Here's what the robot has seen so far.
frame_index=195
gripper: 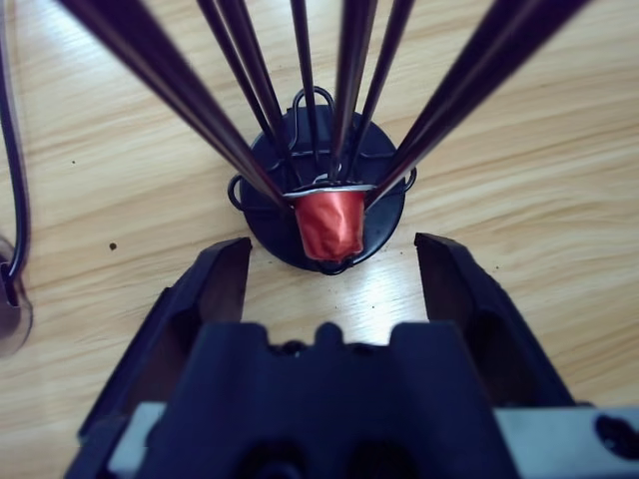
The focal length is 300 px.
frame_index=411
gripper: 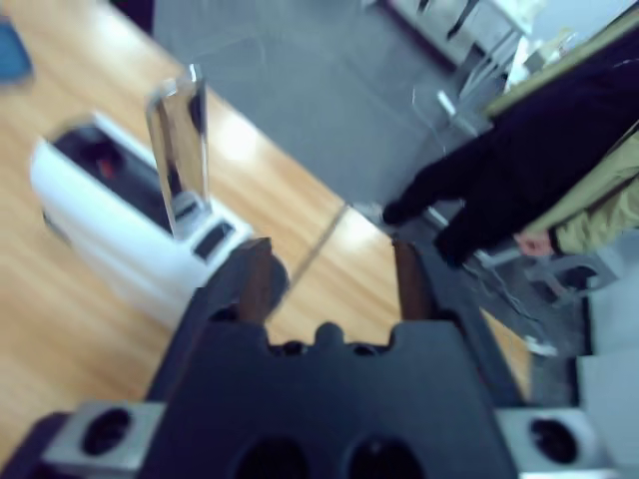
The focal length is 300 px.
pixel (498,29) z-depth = 123.2 in
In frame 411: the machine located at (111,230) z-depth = 10.9 in
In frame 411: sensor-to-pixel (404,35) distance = 118.0 in
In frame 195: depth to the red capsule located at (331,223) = 4.0 in
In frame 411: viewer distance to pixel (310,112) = 76.6 in
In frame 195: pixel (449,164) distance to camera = 8.1 in
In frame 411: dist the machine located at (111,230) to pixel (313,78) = 85.9 in
